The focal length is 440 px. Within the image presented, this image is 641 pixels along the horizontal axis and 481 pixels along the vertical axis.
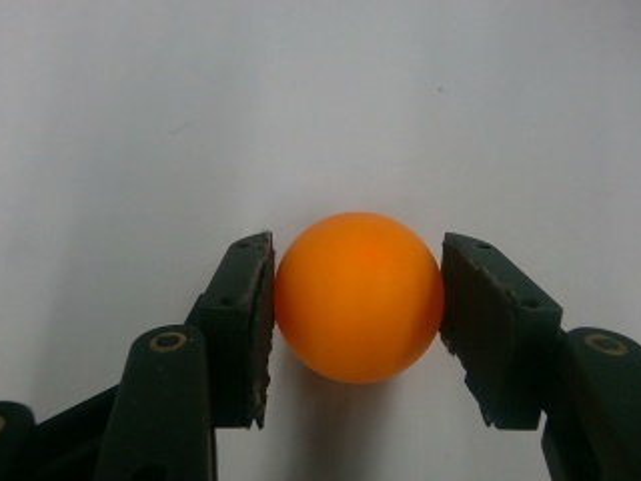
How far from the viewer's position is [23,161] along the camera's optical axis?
0.141 meters

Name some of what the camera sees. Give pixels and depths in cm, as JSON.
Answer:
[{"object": "small smooth orange plastic ball", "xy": [357, 299], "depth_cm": 7.6}]

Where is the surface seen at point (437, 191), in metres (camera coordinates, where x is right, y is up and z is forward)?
(0.038, 0.016, 0.139)

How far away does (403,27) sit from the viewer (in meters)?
0.153

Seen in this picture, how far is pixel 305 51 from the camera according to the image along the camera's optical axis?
15.0 centimetres

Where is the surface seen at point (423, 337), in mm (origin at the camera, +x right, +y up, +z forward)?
(20, -19, 83)

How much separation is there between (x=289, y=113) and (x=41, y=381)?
4.40 inches

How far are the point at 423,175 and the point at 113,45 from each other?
116 millimetres

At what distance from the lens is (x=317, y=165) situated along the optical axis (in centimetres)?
14.1

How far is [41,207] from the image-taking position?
0.138 metres

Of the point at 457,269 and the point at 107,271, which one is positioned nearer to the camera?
the point at 457,269

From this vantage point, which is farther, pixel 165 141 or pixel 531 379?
pixel 165 141

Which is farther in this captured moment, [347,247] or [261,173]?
[261,173]

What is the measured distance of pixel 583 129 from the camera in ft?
0.473

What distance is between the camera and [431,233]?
136 millimetres

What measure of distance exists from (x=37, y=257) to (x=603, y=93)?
0.634 feet

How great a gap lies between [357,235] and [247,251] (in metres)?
0.023

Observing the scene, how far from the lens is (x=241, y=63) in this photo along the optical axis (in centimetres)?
14.9
